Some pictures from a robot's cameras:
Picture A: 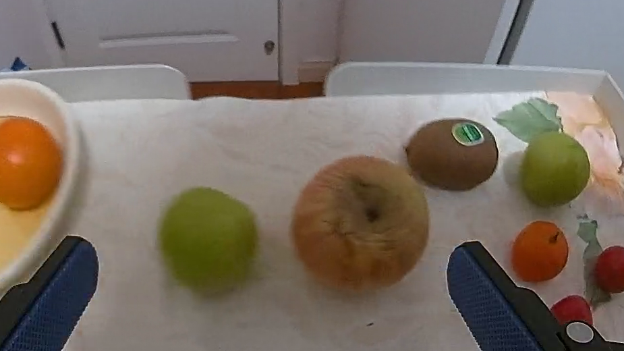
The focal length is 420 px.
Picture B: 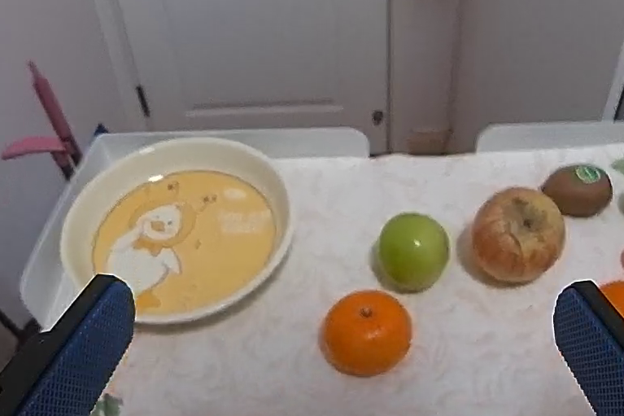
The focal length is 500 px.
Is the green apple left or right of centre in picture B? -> right
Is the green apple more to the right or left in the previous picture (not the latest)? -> left
